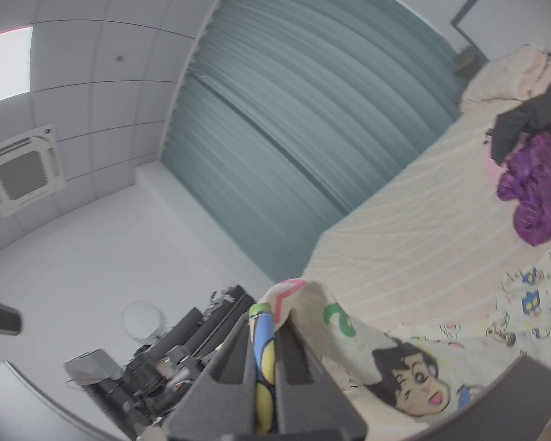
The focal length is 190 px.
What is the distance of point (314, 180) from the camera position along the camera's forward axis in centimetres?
180.7

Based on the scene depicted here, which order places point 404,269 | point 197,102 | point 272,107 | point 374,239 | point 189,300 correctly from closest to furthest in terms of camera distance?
1. point 404,269
2. point 374,239
3. point 272,107
4. point 197,102
5. point 189,300

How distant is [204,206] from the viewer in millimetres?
2730

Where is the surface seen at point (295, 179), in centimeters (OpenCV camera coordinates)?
(20.2, -42.1, 188.6)

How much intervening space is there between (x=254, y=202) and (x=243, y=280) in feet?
3.599

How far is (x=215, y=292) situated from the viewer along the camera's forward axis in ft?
8.002

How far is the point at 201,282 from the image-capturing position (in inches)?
96.39

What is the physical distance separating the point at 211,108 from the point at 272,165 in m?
1.024

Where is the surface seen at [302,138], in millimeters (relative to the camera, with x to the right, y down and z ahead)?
(268, -767, 1670)

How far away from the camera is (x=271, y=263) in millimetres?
2587

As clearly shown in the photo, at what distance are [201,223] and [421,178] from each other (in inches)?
101.54

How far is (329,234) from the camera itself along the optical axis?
1.531 m

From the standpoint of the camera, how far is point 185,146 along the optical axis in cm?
237.2

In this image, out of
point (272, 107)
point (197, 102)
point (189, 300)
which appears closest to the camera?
point (272, 107)

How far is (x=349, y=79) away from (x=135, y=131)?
2.588 meters

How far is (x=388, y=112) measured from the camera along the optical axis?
126.2 centimetres

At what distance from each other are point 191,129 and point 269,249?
1.939m

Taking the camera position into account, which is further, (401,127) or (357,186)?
(357,186)

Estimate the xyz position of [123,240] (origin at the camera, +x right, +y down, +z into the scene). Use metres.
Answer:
(-2.122, 0.303, 2.111)

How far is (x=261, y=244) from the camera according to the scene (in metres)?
2.510

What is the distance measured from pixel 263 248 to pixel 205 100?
203.6 cm

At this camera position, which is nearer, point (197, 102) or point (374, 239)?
point (374, 239)
